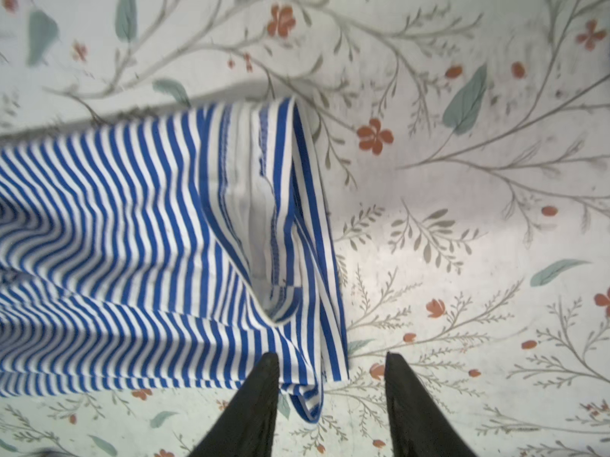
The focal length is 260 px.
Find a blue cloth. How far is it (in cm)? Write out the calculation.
Position in the image: (153, 269)
Edges: (158, 117), (158, 386)
Size in the image = 386 - 117 = 269 px
Actual size: about 17.2 cm
Depth = focal length * actual size / size in the image = 260 * 17.2 / 269 = 16.6 cm
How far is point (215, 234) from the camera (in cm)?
13.5
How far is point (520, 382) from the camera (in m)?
0.162
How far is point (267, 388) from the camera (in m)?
0.080
